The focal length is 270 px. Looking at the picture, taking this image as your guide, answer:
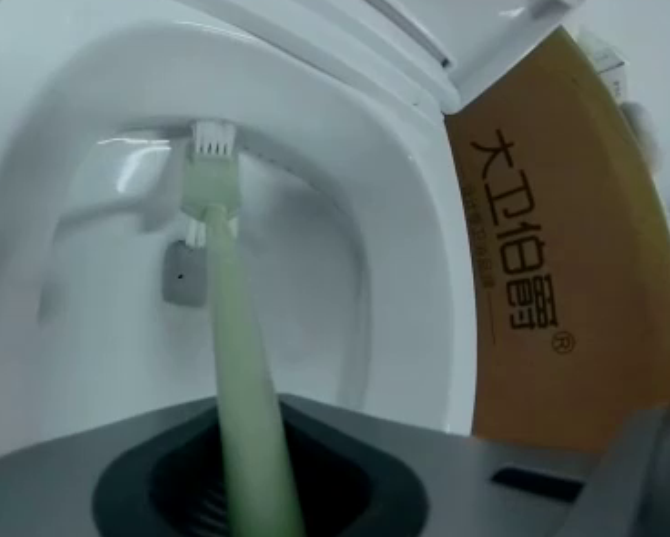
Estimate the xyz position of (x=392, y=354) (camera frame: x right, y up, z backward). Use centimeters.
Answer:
(4.8, -6.8, -22.6)

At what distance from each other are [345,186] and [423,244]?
8.8 centimetres

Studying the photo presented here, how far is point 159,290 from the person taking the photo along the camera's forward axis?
29.4 centimetres

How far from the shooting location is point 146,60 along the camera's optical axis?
110 millimetres

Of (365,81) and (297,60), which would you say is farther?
(365,81)

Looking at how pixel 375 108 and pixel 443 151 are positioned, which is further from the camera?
pixel 443 151

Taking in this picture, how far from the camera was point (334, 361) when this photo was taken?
30.5 cm

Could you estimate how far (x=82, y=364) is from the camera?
211mm

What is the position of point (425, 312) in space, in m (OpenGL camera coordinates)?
(0.069, -0.033, -0.215)

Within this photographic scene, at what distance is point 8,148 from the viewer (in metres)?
0.045

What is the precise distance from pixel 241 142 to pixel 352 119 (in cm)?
10.4

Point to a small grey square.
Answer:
(188, 273)

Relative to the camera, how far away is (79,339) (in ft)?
0.690

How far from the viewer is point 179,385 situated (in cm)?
28.0

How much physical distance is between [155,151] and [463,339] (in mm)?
295

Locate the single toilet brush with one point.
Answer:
[232, 363]

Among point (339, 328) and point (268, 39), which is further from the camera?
point (339, 328)

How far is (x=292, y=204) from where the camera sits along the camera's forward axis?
0.978ft

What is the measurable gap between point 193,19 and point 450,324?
261 millimetres
